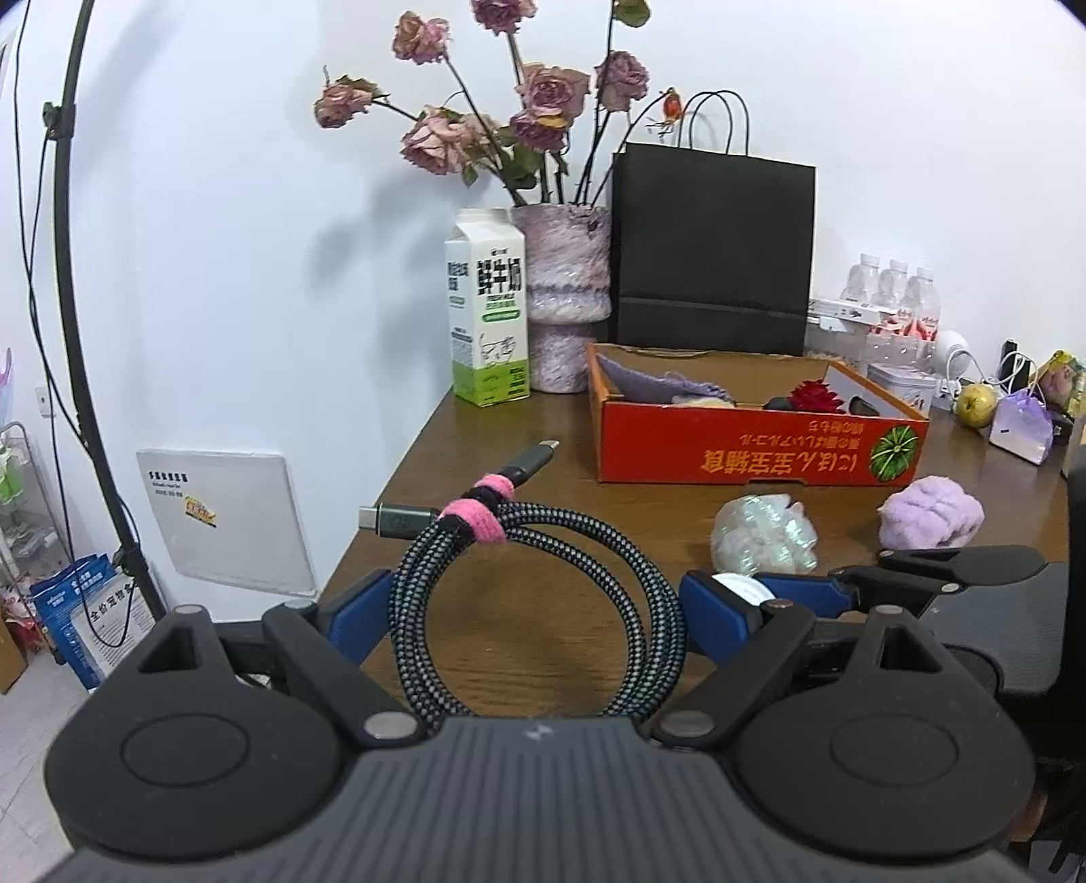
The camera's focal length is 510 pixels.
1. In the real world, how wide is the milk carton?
91 mm.
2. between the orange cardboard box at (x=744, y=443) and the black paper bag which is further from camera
The black paper bag.
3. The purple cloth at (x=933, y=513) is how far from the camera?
272 mm.
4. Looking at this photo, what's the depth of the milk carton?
529 mm.
